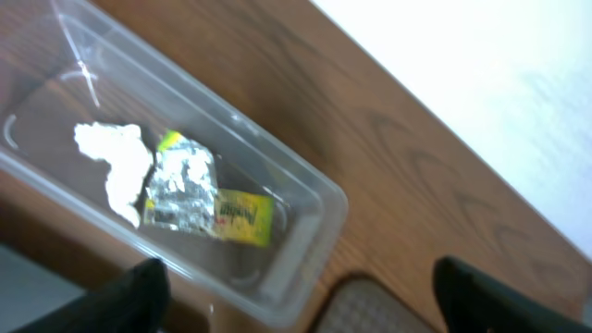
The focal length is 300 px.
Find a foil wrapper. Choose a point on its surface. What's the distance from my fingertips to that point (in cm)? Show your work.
Where the fingertips would meet: at (295, 273), depth ≈ 9.5 cm
Foil wrapper: at (181, 191), depth ≈ 29.4 cm
Forward = object depth - fingertip depth = 29.4 - 9.5 = 19.9 cm
Right of the fingertips ≈ -11.3 cm
Down from the fingertips ≈ -1.0 cm
Distance = √(forward² + right² + down²) = √(19.9² + (-11.3)² + (-1.0)²) = 22.9 cm
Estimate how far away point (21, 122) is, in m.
0.280
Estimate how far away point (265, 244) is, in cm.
33.7
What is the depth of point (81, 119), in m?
0.300
